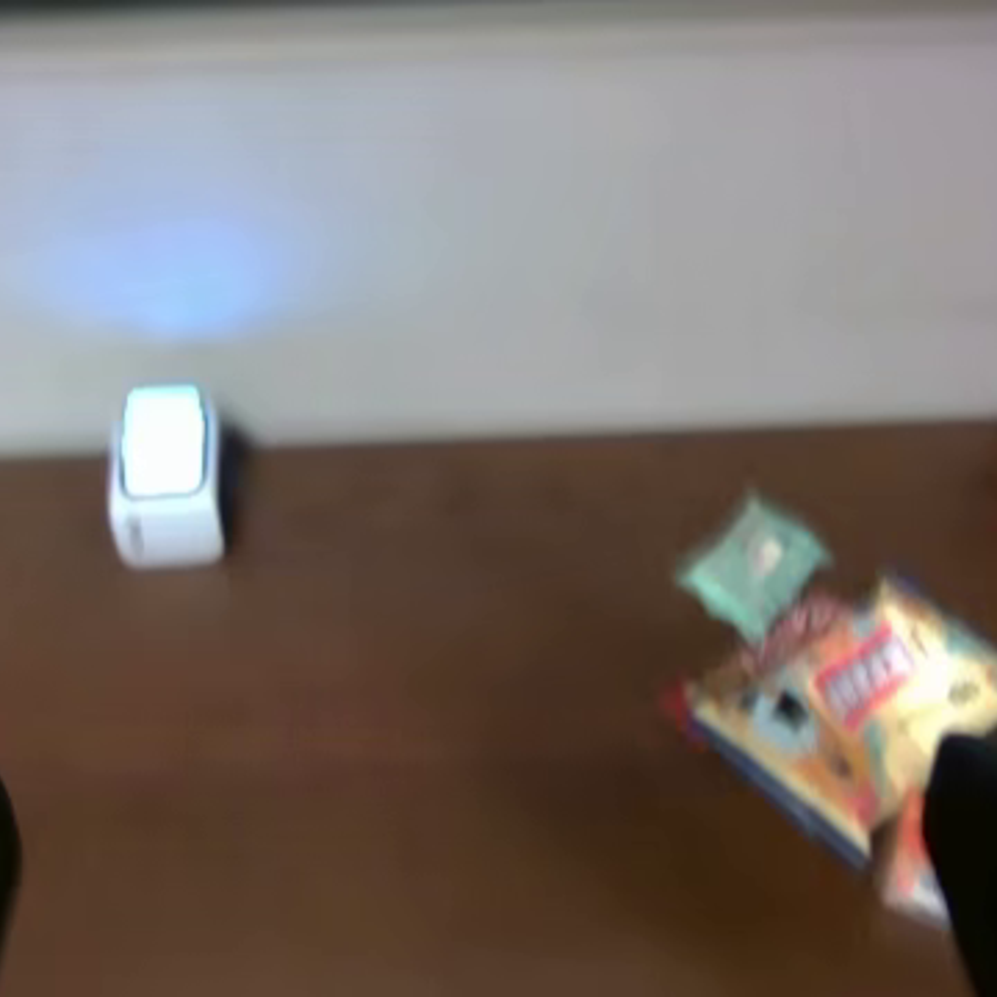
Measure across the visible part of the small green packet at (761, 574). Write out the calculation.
True size ≈ 7.2 cm
Endpoints: (721, 537), (791, 601)
Apparent size = √((791 - 721)² + (601 - 537)²) = 95 px
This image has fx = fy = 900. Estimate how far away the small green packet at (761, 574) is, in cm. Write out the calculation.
Depth = focal length · true size / apparent size = 900 · 7.2 / 95 = 68.2 cm
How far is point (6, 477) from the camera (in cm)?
85.2
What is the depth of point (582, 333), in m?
0.79
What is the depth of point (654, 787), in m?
0.60
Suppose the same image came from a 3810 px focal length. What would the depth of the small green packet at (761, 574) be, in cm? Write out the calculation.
Depth = focal length · true size / apparent size = 3810 · 7.2 / 95 = 288.8 cm
